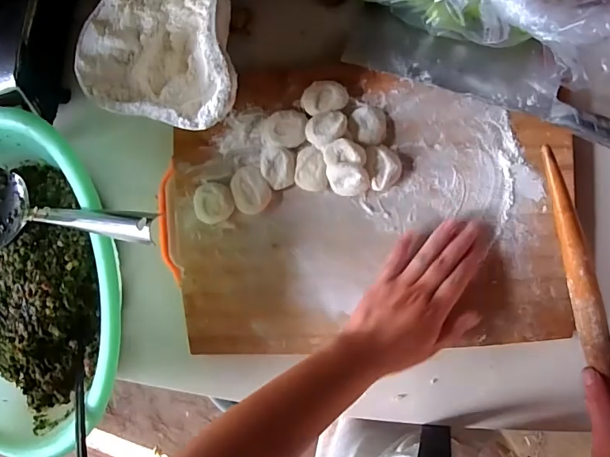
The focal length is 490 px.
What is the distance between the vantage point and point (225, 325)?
487 millimetres

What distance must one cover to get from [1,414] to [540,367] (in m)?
0.643

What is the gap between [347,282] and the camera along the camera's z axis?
460 millimetres

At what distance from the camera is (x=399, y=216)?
17.69 inches

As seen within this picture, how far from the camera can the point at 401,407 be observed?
48.5cm

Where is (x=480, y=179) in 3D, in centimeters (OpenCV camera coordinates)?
(16.3, -4.9, 43.7)

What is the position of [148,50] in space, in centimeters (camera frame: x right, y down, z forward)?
(-16.5, -18.2, 45.4)

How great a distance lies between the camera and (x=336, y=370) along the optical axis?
388 millimetres

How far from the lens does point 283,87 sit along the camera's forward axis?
470 millimetres

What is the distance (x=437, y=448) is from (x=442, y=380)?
0.247ft

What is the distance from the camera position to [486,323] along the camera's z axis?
0.443 m

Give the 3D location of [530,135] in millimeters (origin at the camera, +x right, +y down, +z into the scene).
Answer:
(211, -95, 425)

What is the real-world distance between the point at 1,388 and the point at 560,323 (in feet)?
2.213

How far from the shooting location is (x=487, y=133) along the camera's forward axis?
434 mm

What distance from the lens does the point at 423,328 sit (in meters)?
0.411
